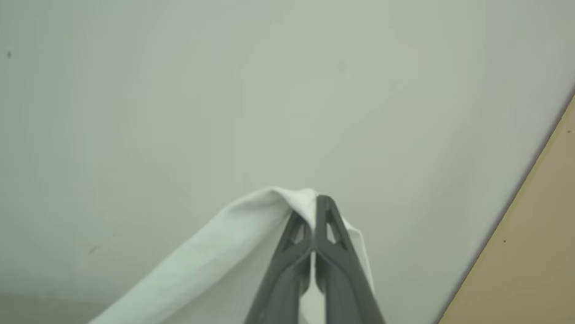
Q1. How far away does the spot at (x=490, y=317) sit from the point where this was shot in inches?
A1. 38.6 in

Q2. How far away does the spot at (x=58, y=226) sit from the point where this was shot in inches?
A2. 17.6 in

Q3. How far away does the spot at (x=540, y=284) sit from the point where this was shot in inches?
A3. 35.9 in

